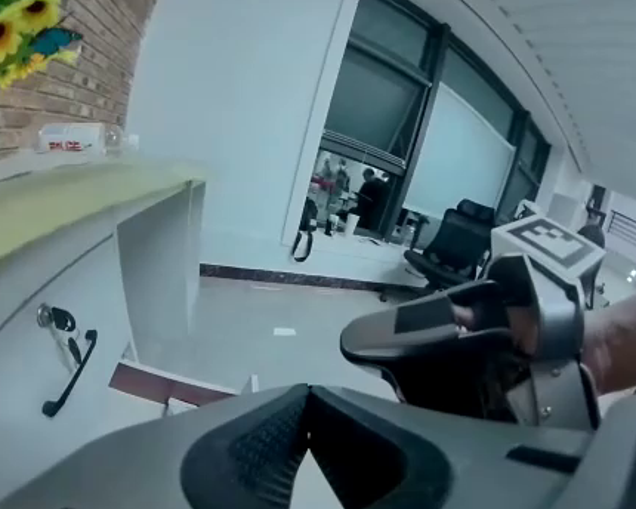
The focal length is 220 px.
farther object (the spot at pixel (253, 281) | the spot at pixel (120, 386)) - the spot at pixel (253, 281)
farther object (the spot at pixel (496, 170) | the spot at pixel (337, 197)) - the spot at pixel (496, 170)
farther object (the spot at pixel (216, 82) | the spot at pixel (154, 327)) - the spot at pixel (216, 82)
